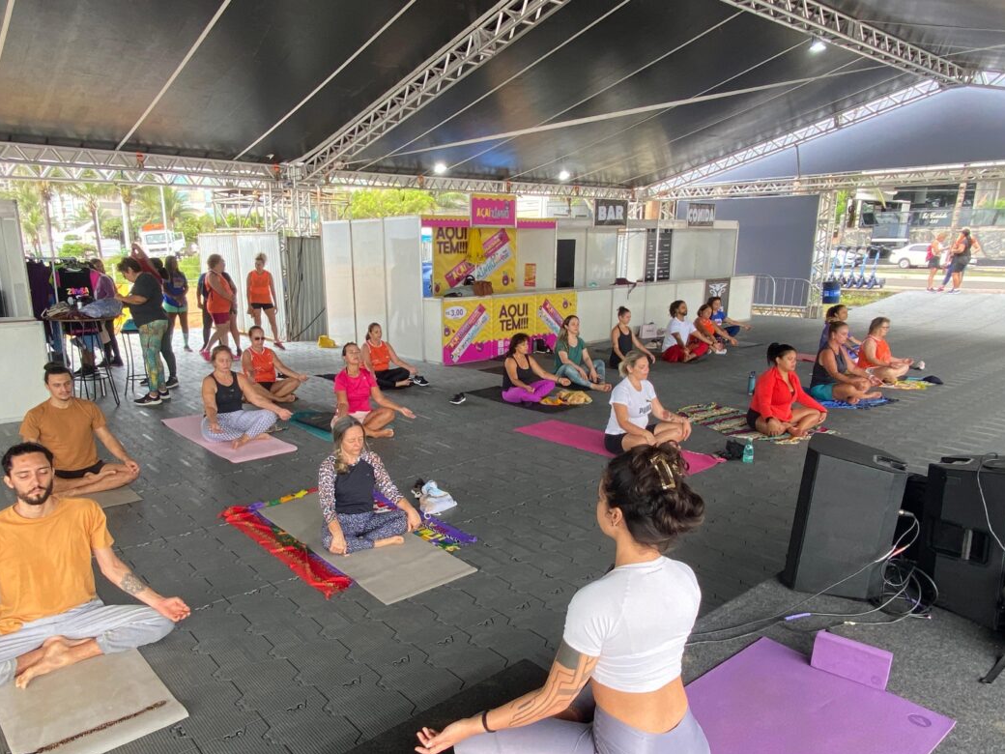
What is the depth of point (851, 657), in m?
2.88
